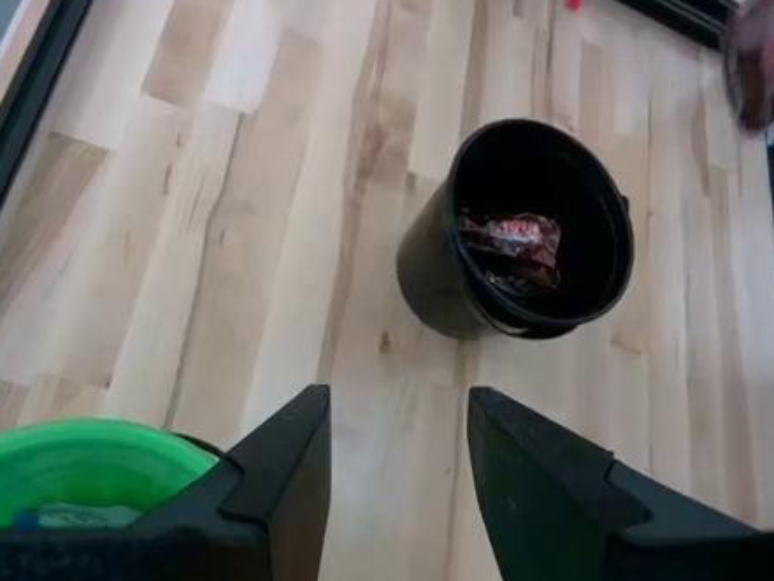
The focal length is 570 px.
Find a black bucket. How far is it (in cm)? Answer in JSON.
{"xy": [527, 171], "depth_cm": 42.7}
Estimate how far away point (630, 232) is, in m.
0.395
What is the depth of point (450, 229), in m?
0.341
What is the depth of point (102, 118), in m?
0.406
